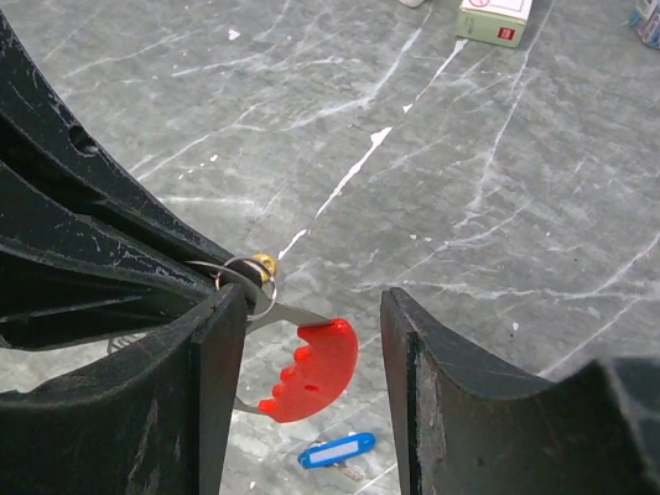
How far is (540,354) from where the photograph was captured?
321 millimetres

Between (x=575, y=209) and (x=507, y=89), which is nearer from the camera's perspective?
(x=575, y=209)

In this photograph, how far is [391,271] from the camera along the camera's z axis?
35.0cm

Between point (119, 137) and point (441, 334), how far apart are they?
38.8cm

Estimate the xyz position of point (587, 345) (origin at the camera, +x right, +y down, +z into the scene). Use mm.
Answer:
(171, 65, 321)

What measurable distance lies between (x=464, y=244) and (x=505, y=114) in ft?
0.40

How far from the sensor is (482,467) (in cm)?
5.8

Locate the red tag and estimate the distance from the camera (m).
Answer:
(312, 370), 0.208 m

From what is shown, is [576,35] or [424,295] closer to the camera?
[424,295]

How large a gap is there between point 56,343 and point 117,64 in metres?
0.36

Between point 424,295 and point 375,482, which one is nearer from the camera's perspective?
point 375,482

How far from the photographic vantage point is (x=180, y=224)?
15.7cm

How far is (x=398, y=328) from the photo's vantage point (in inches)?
4.30

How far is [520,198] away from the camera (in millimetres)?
366

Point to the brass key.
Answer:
[260, 269]

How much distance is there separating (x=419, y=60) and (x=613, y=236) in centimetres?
21.5

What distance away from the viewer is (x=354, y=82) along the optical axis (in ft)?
1.37

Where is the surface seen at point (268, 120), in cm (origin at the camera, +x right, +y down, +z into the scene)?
(-5.2, -10.7, 40.8)

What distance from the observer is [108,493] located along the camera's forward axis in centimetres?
6.3
